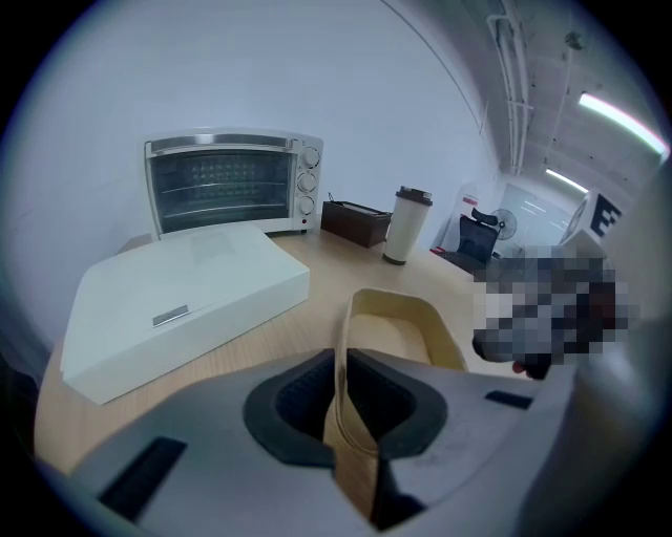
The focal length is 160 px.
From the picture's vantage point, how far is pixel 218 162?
0.812ft

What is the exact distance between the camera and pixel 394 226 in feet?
1.192

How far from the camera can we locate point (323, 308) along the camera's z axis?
23.2 cm

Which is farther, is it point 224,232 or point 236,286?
point 224,232

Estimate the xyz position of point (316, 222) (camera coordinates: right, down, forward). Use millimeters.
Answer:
(-80, -176, 588)

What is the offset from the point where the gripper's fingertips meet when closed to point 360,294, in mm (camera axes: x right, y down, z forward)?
(21, -22, 85)

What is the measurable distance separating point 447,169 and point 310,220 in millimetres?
1492

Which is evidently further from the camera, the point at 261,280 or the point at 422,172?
the point at 422,172

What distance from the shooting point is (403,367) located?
0.072 meters

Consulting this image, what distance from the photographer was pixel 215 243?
214mm

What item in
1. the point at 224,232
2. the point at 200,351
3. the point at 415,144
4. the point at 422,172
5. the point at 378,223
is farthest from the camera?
the point at 422,172

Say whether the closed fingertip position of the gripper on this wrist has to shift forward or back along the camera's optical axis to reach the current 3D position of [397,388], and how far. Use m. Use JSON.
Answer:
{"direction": "back", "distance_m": 0.052}

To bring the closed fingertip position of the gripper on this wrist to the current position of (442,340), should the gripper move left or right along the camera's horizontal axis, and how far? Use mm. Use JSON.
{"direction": "right", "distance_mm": 107}

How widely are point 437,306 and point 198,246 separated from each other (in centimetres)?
42.8

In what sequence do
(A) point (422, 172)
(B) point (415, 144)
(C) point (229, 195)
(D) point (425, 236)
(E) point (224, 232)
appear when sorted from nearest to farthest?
(E) point (224, 232), (C) point (229, 195), (B) point (415, 144), (A) point (422, 172), (D) point (425, 236)

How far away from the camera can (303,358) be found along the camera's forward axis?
8.9 cm

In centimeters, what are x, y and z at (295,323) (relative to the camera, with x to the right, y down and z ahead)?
(-5.6, 7.3, 20.0)

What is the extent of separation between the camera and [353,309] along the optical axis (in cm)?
20.0

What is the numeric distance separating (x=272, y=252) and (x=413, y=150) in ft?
3.644

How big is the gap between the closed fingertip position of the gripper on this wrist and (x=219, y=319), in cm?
13.0

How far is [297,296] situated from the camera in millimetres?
218

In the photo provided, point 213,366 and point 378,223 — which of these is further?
point 378,223

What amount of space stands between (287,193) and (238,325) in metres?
0.340

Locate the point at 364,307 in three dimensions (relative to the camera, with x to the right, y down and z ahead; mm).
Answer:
(36, 52, 206)

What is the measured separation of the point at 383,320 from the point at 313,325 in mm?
95

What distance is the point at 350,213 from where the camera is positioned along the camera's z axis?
0.457m

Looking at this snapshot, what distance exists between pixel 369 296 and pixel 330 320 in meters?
0.065
